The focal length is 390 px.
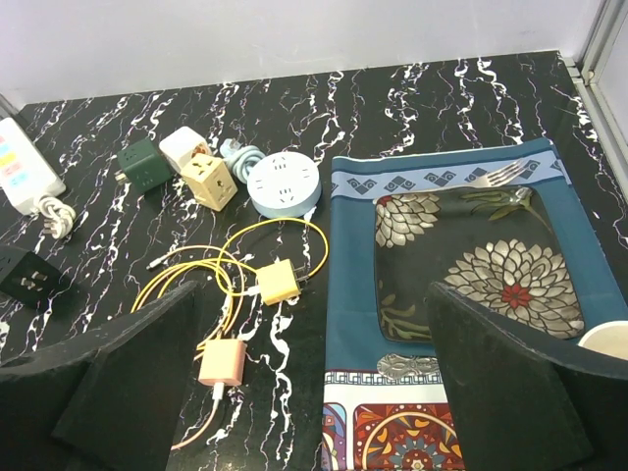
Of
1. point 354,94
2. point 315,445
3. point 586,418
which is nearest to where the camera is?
point 586,418

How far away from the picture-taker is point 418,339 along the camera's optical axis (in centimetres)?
37.8

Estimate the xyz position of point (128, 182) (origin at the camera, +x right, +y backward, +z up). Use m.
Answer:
(-0.318, -0.640, 0.097)

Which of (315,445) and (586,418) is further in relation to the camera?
(315,445)

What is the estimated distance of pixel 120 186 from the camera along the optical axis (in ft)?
2.090

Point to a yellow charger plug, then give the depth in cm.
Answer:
[279,283], 43.7 cm

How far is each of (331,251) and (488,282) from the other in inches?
7.10

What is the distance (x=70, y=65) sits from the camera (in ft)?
2.557

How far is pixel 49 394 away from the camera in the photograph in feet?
0.212

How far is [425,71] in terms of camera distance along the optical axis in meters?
0.669

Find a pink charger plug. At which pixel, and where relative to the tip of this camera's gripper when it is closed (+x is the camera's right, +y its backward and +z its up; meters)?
(222, 363), offset (-0.097, -0.246, -0.108)

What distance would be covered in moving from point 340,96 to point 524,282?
43.6 centimetres

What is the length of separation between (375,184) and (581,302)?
10.87 inches

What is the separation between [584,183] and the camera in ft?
1.557

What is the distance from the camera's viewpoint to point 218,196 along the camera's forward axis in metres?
0.545

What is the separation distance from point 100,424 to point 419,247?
407 mm

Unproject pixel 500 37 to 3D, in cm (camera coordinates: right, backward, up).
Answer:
(30.7, -63.9, 33.9)

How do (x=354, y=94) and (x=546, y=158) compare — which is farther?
(x=354, y=94)

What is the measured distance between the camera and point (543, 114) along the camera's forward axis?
55.7 centimetres
